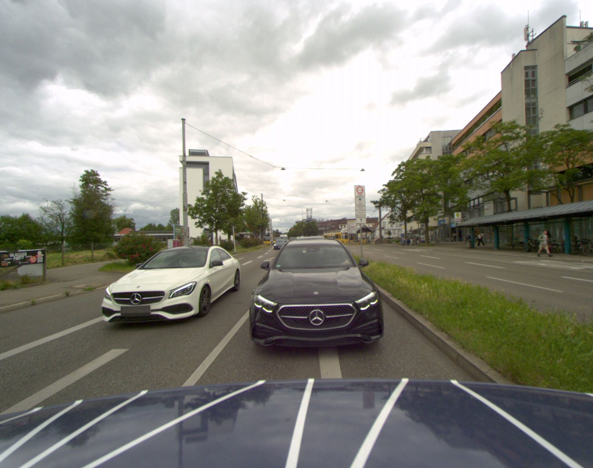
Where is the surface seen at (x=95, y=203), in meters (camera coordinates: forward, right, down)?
(49.40, -33.95, -5.05)

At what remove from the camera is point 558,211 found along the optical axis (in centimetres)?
1866

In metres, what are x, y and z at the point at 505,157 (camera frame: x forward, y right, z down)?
(25.93, 20.35, -7.35)

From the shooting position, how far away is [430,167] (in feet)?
119

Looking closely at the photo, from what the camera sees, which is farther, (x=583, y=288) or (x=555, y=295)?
(x=583, y=288)

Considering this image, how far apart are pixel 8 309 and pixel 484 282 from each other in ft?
46.6

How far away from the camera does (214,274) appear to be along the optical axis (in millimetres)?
6614

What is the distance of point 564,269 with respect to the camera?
13620mm

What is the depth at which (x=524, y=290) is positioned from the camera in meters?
8.02

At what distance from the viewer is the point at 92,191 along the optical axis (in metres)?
48.5

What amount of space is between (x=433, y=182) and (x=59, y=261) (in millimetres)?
37603

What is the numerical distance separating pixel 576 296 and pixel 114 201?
65.5 meters

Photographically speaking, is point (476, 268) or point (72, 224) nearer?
point (476, 268)

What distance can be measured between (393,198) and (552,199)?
66.9ft

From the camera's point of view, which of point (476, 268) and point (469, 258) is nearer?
point (476, 268)

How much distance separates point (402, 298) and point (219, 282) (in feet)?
14.1

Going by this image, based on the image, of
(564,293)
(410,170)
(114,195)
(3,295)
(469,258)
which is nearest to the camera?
(564,293)

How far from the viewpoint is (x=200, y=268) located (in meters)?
7.22

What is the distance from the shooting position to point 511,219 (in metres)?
22.2

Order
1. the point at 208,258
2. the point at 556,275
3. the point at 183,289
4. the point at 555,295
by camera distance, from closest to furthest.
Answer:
the point at 183,289, the point at 208,258, the point at 555,295, the point at 556,275

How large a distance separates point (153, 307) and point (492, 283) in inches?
411

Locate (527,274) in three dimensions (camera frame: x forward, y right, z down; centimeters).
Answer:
(1175, 1031, 180)

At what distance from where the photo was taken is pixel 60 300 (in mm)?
8423
